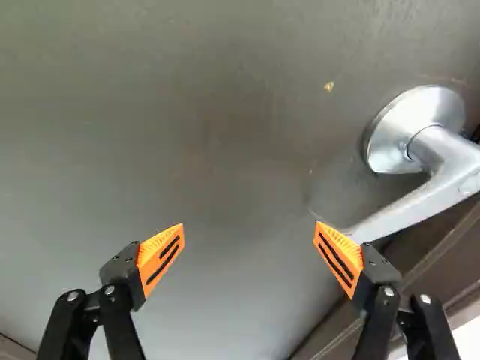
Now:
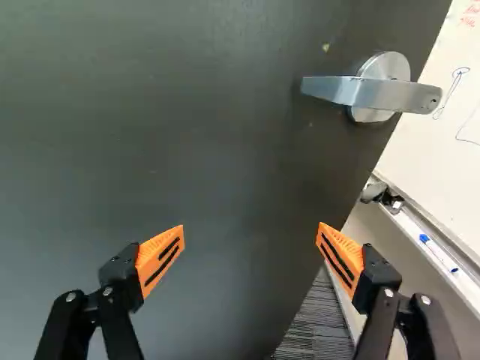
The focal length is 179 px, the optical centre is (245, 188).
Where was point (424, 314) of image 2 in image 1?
on the gripper
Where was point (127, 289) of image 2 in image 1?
on the gripper
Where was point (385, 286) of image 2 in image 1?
on the gripper
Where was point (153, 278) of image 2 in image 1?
on the gripper
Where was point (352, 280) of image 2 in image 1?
on the gripper
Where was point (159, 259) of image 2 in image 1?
on the gripper
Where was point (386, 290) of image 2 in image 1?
on the gripper
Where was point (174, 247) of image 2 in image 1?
on the gripper
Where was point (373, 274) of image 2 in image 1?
on the gripper
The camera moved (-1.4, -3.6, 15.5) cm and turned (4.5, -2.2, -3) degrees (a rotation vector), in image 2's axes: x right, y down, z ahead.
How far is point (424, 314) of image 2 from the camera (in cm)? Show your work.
In image 1: it moves with the camera, so can't triangulate
Depth ≈ 9.0 cm
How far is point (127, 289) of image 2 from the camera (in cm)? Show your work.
In image 1: it moves with the camera, so can't triangulate
Depth ≈ 11.1 cm
